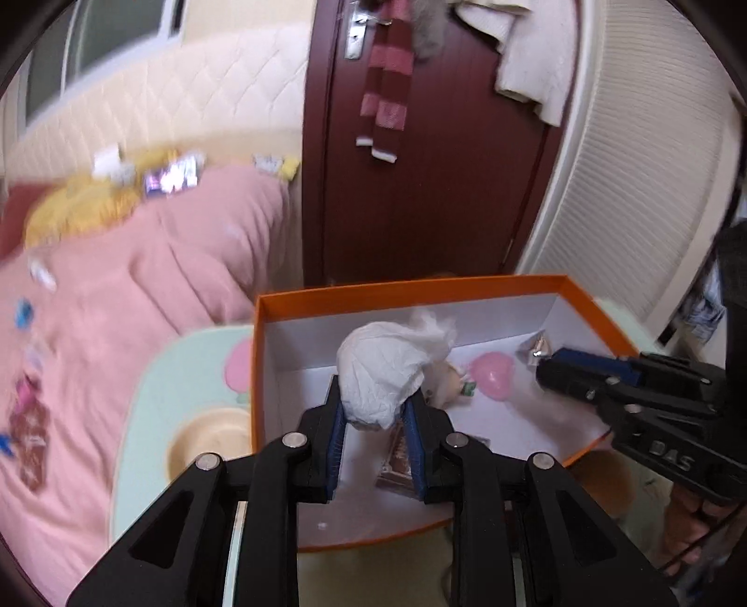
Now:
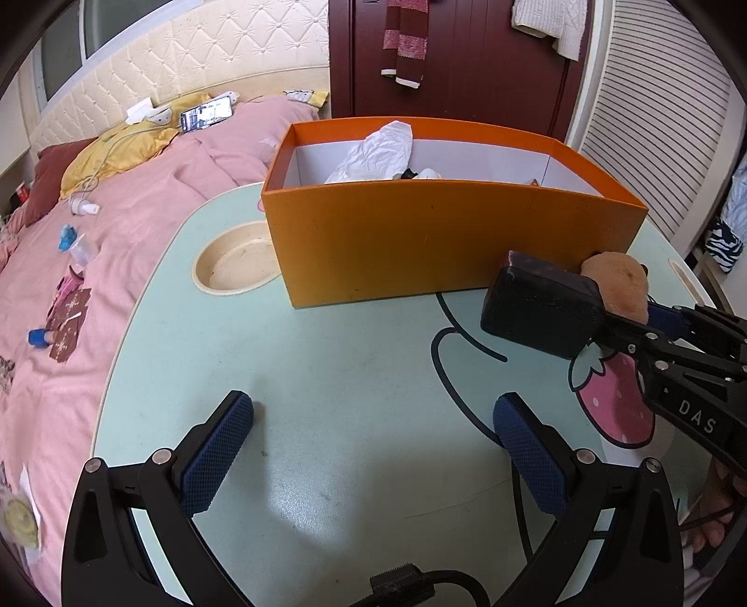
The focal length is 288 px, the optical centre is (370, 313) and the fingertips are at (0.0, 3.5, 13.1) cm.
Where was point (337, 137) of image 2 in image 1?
[318, 312]
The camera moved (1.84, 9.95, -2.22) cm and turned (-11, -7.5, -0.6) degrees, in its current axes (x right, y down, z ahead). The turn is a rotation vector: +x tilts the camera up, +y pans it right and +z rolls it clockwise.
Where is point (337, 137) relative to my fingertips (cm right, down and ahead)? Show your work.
In image 1: (318, 312)
Lens distortion: too large to triangulate
Depth ≈ 18.7 cm
Right of the camera ≈ -2.5 cm
Down from the camera ≈ -13.2 cm
Offset = (right, down, depth) - fingertips = (-2.5, -13.2, 18.7) - (0.0, 3.5, 13.1) = (-2.5, -16.7, 5.6) cm
If I closed now, would that point be between the fingertips? no
